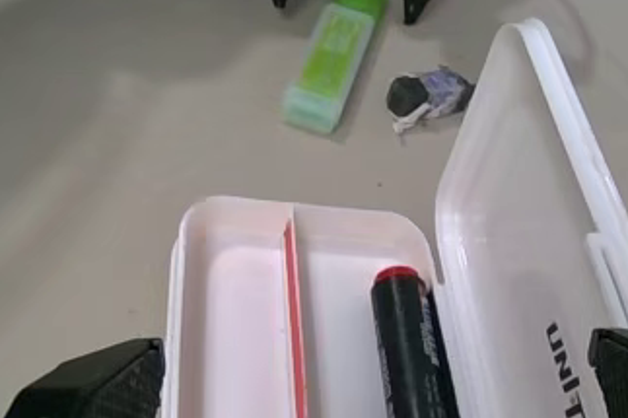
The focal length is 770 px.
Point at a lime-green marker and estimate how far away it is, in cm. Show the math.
Location: (315, 100)
Endpoints: (312, 41), (361, 61)
Size in pixels = √((361 - 312)² + (61 - 41)²) = 53 px
Real size ≈ 2.3 cm
Depth = focal length × real size / size in pixels = 770 × 2.3 / 53 = 33.4 cm
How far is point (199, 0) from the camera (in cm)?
34.3
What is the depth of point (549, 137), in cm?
19.4
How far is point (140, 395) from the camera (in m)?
0.095
